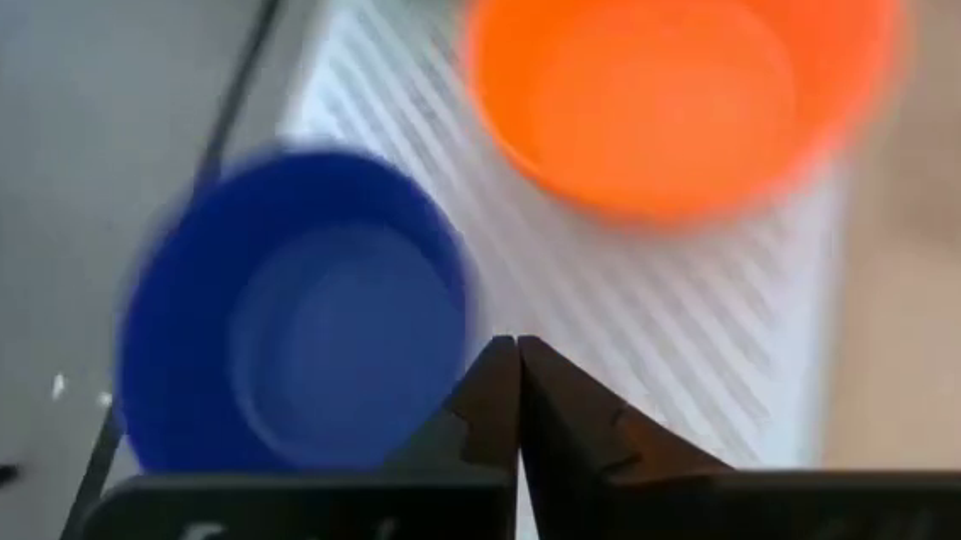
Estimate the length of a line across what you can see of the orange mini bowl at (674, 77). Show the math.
Physical size ~ 11.4 cm
Opposite edges: (472, 91), (876, 91)
Size in the image = 876 - 472 = 404 px
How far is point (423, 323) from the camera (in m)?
0.205
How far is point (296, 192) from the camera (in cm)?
20.1
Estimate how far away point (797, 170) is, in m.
0.156
